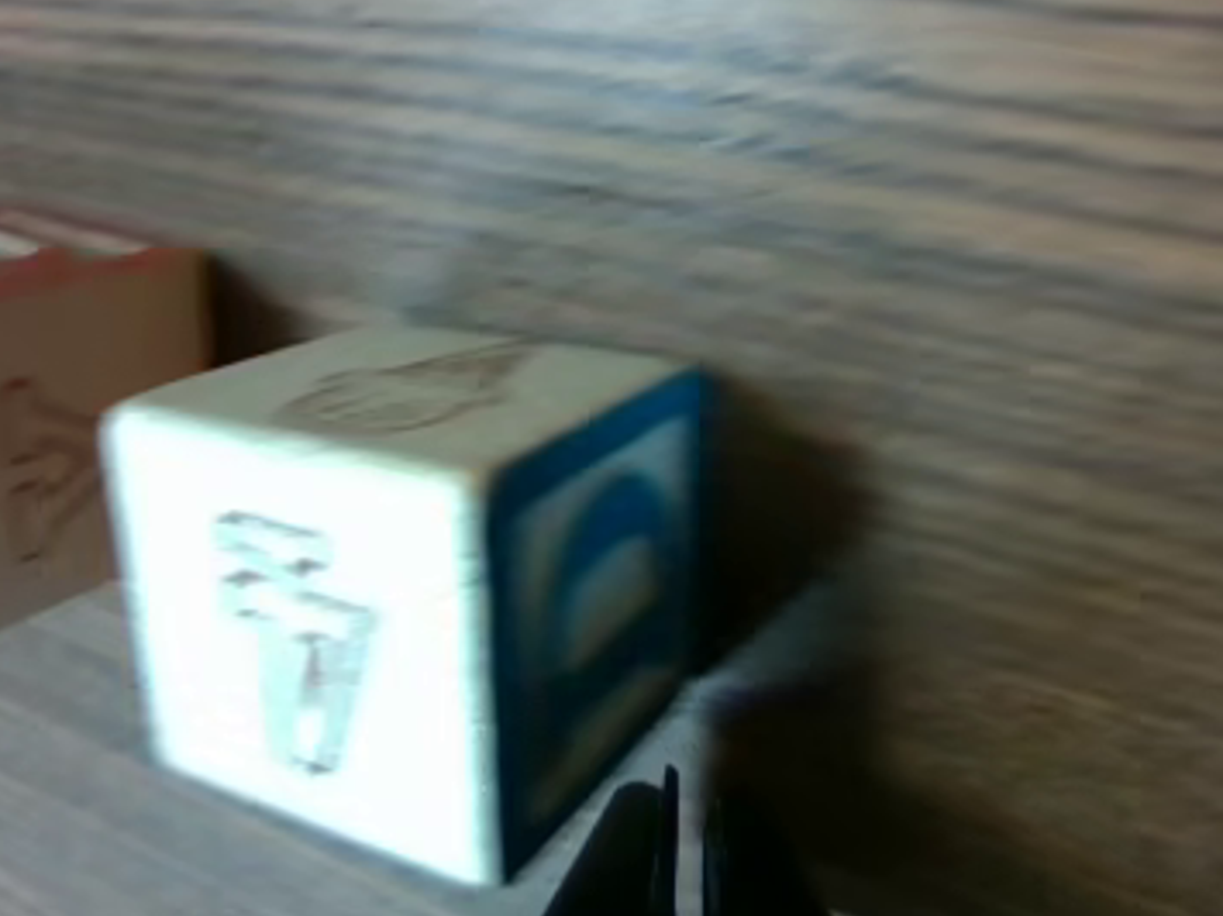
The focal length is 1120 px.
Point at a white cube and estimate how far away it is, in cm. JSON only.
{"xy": [404, 494], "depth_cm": 6.4}
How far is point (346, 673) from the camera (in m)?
0.07
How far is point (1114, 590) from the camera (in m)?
0.08
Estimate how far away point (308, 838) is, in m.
0.13
